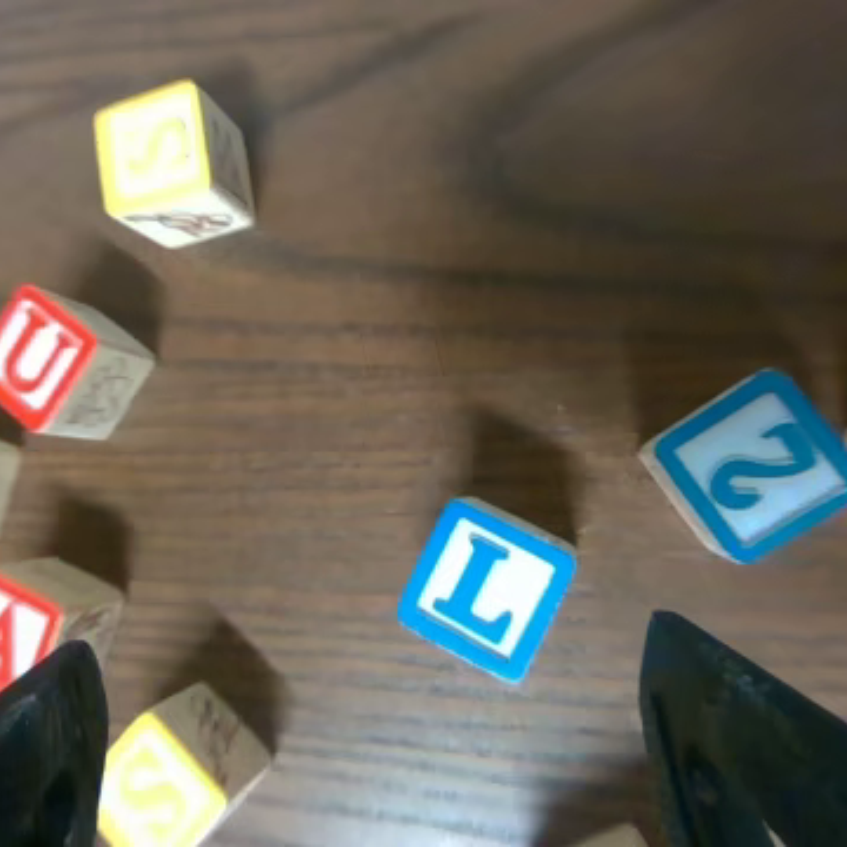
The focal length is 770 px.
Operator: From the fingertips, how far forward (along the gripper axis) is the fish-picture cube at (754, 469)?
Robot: ~6.2 centimetres
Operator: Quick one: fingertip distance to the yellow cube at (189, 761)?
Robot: ~10.2 centimetres
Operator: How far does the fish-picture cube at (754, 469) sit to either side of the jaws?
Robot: 7.9 centimetres to the right
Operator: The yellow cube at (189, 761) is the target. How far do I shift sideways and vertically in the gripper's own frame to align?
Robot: 3.8 centimetres to the left and 7.6 centimetres down
